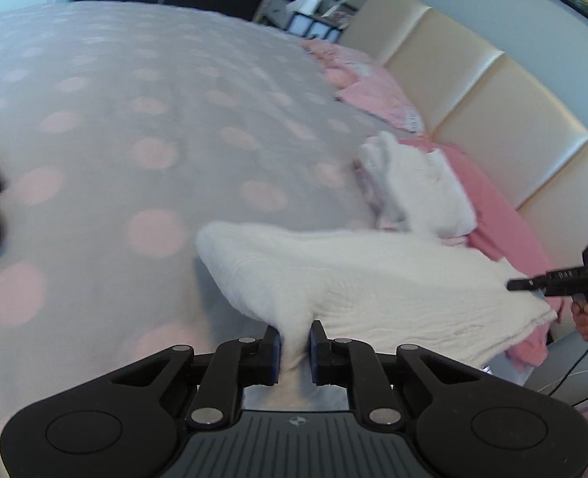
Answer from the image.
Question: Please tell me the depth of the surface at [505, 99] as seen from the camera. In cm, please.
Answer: 79.6

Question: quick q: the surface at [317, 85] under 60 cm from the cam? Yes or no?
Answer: no

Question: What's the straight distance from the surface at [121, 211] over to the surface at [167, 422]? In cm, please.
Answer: 32.3

